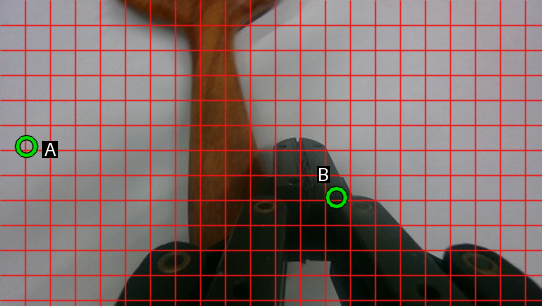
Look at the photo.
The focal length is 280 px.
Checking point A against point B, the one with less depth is point B.
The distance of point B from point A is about 129 millimetres.
